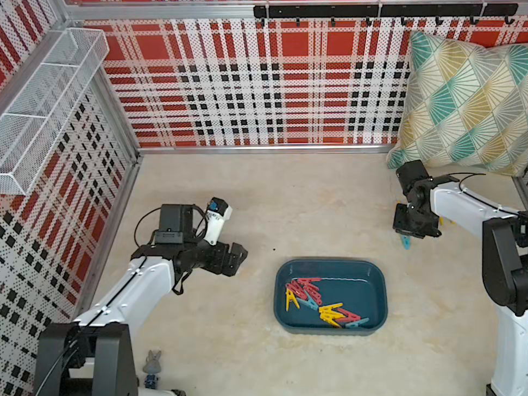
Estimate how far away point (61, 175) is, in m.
0.93
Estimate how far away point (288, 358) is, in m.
0.85
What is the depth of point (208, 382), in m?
0.82
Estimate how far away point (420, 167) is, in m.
0.87
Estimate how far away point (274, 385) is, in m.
0.81
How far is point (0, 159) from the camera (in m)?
0.69
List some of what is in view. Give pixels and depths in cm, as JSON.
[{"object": "patterned green yellow pillow", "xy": [472, 107], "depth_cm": 96.4}, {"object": "pink clothespin in tray", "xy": [303, 287], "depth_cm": 93.4}, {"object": "yellow clothespin in tray", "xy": [328, 313], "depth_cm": 89.7}, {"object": "grey rabbit figurine", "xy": [152, 366], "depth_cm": 81.4}, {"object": "white wire mesh shelf", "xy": [12, 155], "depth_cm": 70.5}]
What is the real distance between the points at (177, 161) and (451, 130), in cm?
80.9
